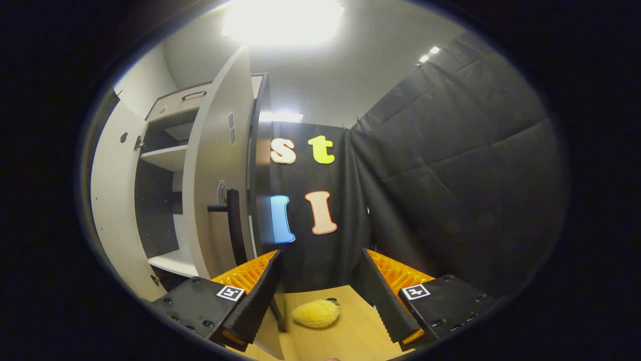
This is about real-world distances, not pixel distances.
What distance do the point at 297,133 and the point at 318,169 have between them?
1.176ft

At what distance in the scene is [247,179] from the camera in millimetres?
353

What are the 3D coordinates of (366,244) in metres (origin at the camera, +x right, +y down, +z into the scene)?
(0.315, 0.465, 0.971)

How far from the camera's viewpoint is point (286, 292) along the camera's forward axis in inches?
30.41

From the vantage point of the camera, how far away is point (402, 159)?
0.75m

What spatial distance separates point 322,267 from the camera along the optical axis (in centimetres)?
87.6

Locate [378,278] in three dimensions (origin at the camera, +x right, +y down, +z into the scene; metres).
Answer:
(0.042, 0.076, 0.090)

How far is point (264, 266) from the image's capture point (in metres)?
0.11

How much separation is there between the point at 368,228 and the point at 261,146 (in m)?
0.88

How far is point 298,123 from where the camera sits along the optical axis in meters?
1.17

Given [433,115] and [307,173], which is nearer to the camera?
[433,115]

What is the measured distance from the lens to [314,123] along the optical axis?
123.2 cm

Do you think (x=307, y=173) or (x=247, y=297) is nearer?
(x=247, y=297)

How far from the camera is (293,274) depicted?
0.81 m

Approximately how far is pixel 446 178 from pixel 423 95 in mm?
462

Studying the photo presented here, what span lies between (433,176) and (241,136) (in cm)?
72.6

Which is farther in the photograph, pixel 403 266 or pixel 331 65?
pixel 331 65

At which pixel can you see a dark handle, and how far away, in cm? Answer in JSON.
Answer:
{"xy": [233, 225], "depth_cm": 14.7}
